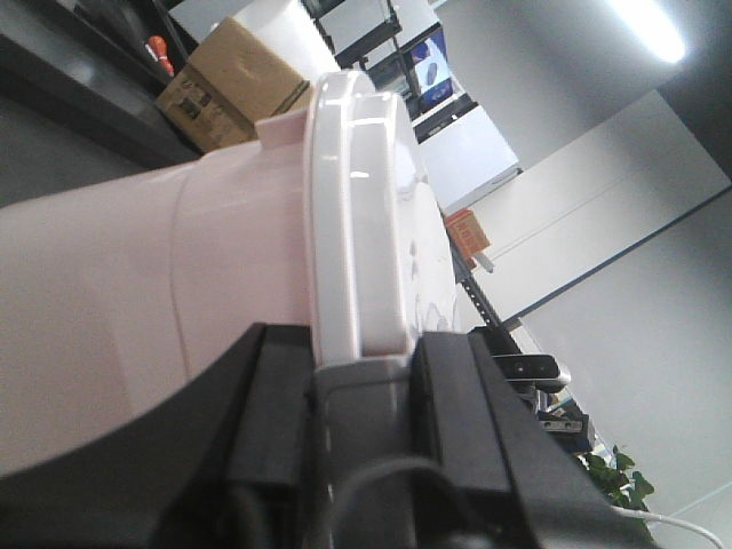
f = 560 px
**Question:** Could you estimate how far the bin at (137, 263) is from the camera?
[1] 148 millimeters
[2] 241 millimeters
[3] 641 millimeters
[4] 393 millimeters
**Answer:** 1

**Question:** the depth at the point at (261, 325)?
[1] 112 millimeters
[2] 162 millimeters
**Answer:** 1

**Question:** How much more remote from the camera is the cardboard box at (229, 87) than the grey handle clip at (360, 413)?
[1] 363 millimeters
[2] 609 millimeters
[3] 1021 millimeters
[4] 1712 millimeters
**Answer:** 3

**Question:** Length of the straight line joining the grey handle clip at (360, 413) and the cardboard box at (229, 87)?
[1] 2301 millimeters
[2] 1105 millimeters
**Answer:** 2

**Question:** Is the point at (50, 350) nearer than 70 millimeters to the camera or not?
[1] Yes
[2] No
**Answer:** 2

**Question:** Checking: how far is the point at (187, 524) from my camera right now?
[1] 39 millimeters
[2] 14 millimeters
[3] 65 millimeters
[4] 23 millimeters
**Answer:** 3

